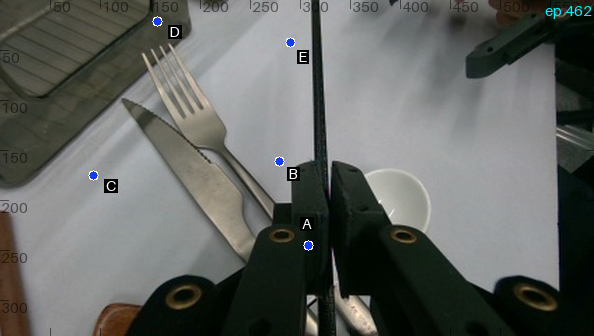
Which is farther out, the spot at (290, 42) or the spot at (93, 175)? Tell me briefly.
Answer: The spot at (290, 42) is the more distant one.
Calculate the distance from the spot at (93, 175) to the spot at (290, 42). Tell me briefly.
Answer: Looks like 6.2 inches.
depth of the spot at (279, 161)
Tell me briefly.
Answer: Looks like 6.9 inches.
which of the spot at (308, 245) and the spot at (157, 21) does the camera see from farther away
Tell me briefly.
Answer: The spot at (157, 21), it's more distant.
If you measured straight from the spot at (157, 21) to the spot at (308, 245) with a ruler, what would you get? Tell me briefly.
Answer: 6.7 inches
